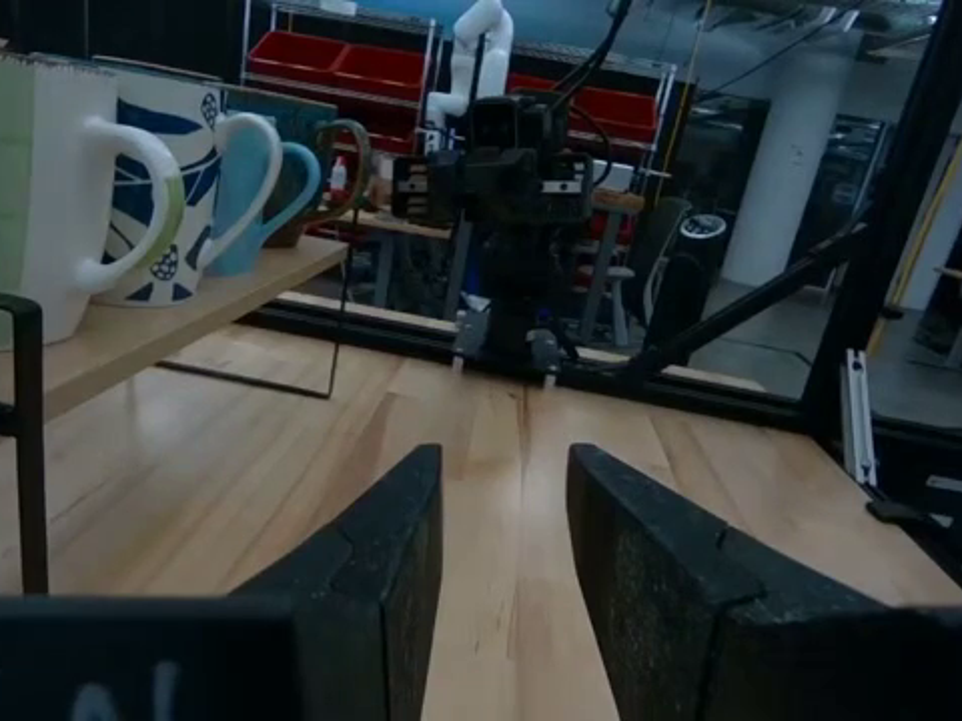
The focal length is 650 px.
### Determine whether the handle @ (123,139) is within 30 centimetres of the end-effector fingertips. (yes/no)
yes

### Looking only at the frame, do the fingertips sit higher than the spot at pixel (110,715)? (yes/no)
yes

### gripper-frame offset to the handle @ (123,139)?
left: 13.3 centimetres, up: 5.3 centimetres, forward: 15.4 centimetres

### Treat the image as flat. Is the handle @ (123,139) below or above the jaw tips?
above

